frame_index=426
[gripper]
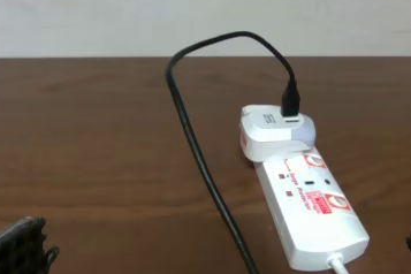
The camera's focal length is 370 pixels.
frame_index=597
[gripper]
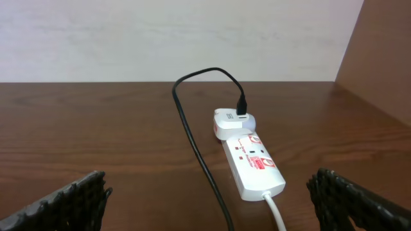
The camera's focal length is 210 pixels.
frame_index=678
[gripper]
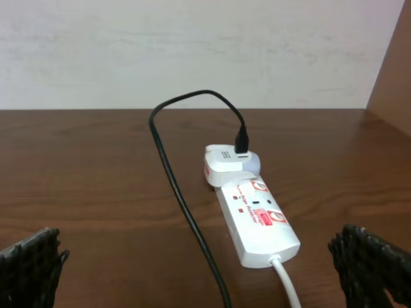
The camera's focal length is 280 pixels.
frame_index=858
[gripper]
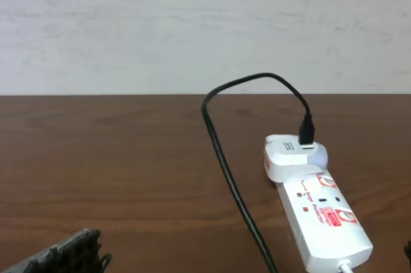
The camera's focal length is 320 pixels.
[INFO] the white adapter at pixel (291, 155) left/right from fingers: Right: 4.4 centimeters.
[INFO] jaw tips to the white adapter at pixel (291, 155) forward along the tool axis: 23.5 centimeters.
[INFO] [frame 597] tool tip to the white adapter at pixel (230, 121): 25.5 centimeters.
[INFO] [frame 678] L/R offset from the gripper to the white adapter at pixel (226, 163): Right: 4.2 centimeters.
